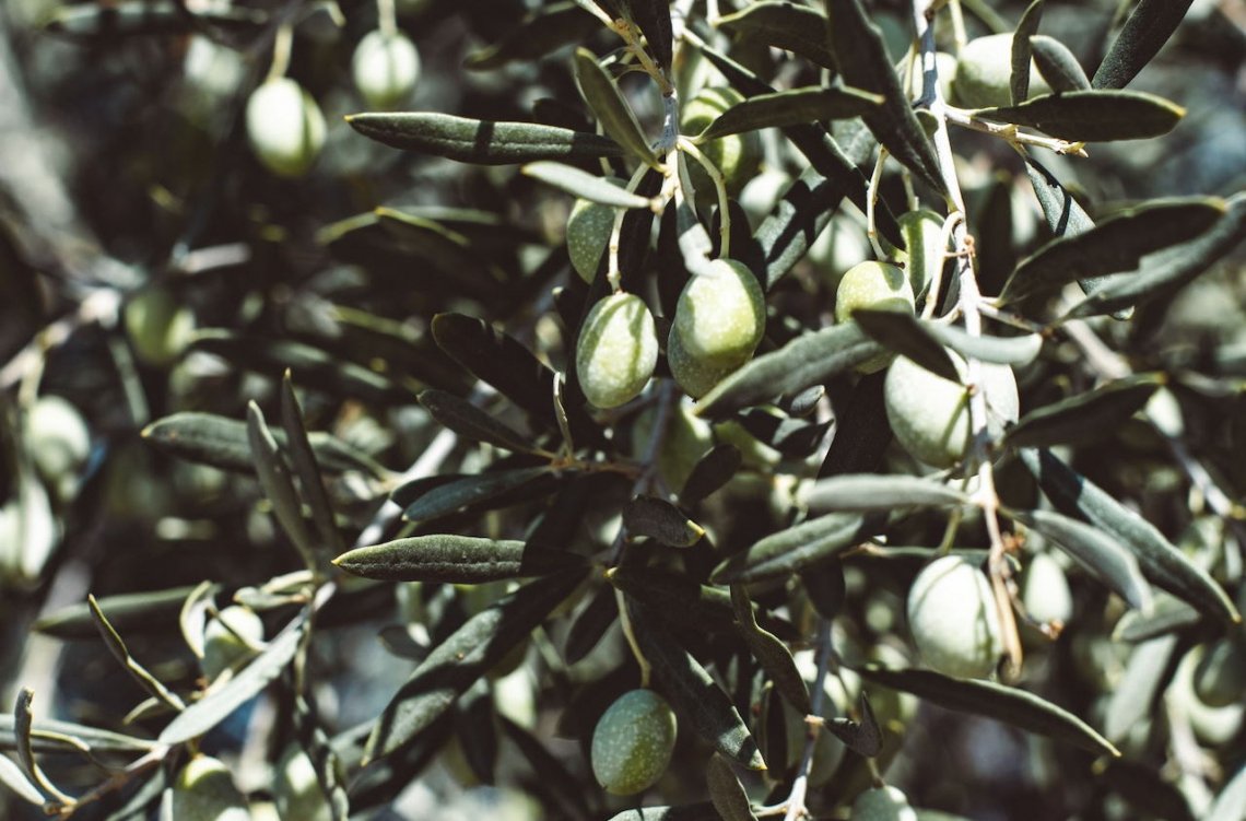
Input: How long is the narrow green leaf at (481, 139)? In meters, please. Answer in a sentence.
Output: My estimate is 0.052 metres.
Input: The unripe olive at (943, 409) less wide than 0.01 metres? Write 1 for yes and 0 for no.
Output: 0
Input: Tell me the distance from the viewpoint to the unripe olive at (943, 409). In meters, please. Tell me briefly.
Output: 0.238 metres or so.
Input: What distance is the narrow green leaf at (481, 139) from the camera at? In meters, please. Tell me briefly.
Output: Depth: 0.275 metres.
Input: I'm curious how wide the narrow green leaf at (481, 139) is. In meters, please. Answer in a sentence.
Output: I'd estimate 0.008 metres.
